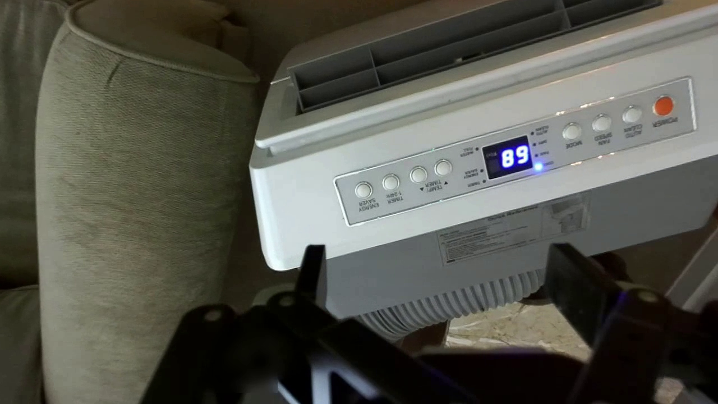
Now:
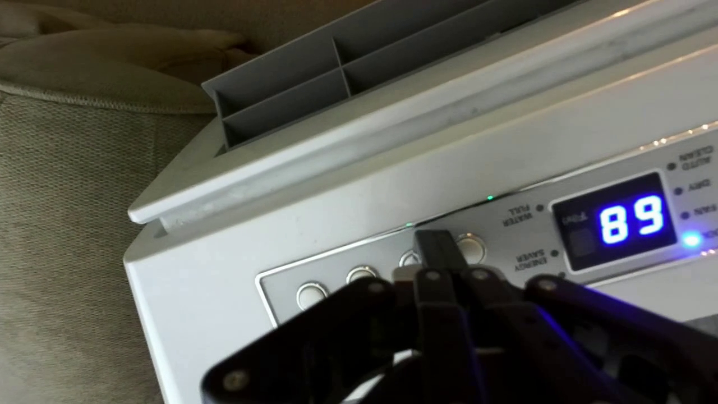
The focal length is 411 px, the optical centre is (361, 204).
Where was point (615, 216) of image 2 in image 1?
[508, 154]
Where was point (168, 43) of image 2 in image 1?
[184, 15]
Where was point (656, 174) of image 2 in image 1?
[526, 136]
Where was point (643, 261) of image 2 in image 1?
[518, 176]
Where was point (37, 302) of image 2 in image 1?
[122, 210]
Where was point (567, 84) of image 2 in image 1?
[492, 92]
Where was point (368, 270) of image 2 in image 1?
[394, 176]
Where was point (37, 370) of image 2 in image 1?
[110, 264]
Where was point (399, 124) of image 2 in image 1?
[413, 104]
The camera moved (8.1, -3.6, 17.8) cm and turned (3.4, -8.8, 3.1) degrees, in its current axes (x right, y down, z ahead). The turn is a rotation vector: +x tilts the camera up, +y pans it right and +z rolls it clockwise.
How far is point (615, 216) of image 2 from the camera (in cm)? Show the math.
Same point in image 1: (508, 154)
Lens distortion: small
With the camera's turn undone = (508, 154) rotated by (-3.4, 8.8, -3.1) degrees = (580, 166)
Disparity in y = 166 − 216 = -50 px
Pixels from centre = 166 − 204 = -38 px
Depth = (focal length × move down − pixels from centre × move ahead) ÷ disparity = (411 × (-3.6) − (-38) × 17.8) ÷ (-50) = (-1479.6 − (-676.4)) ÷ (-50) = -803.2 ÷ (-50) = 16.1 cm
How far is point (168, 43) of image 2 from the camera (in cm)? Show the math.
Same point in image 1: (184, 15)
Lens distortion: small
With the camera's turn undone = (184, 15) rotated by (-3.4, 8.8, -3.1) degrees = (249, 60)
Disparity in x = 249 − 168 = 81 px
Pixels from centre = 249 − 361 = -112 px
Depth = (focal length × move right − pixels from centre × move ahead) ÷ disparity = (411 × 8.1 − (-112) × 17.8) ÷ 81 = (3329.1 − (-1993.6)) ÷ 81 = 5322.7 ÷ 81 = 65.7 cm
